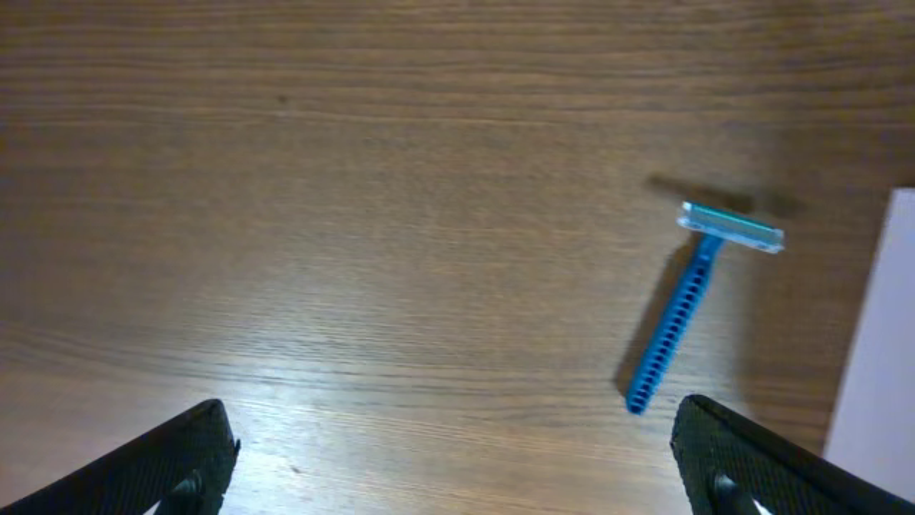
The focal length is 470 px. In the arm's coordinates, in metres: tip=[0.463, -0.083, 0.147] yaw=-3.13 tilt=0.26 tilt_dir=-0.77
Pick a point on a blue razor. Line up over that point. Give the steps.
Blue razor: at (722, 228)
Spot straight below the gripper: (511, 244)
Offset right in the picture ≈ 0.092 m
Offset up in the picture ≈ 0.018 m
Picture right, in the arm's axes = (cos(yaw), sin(yaw)) = (cos(-3.13), sin(-3.13)) = (-1.000, -0.012)
Picture up, in the arm's axes = (-sin(yaw), cos(yaw)) = (0.012, -1.000)
Move = offset right × picture right + offset up × picture up = 0.092 × (-1.000, -0.012) + 0.018 × (0.012, -1.000) = (-0.092, -0.019) m
New position = tip + move = (0.463, -0.083) + (-0.092, -0.019) = (0.371, -0.102) m
Distance to move = √((-0.092)² + (-0.019)²) = 0.094 m
Lined up already (within 0.02 m)? 0.094 ≥ 0.02, so no
